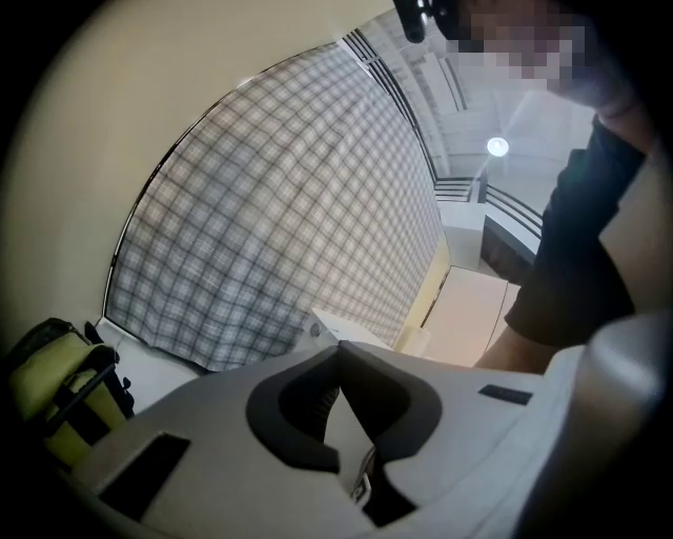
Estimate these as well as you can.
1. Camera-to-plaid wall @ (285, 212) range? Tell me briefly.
Looks like 55.6 cm.
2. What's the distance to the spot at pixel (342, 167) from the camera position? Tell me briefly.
Depth: 64.7 cm.
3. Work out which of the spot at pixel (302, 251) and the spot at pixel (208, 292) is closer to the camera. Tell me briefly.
The spot at pixel (208, 292) is nearer the lens.
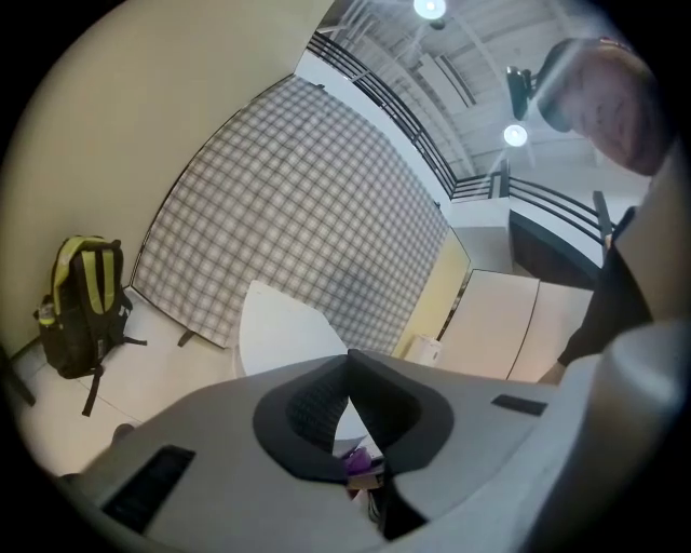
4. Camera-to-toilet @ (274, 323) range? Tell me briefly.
Looks like 45.6 cm.
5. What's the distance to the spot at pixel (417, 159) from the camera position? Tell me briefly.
Depth: 233.9 cm.
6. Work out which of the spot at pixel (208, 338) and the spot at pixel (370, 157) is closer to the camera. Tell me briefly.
The spot at pixel (208, 338) is nearer the lens.
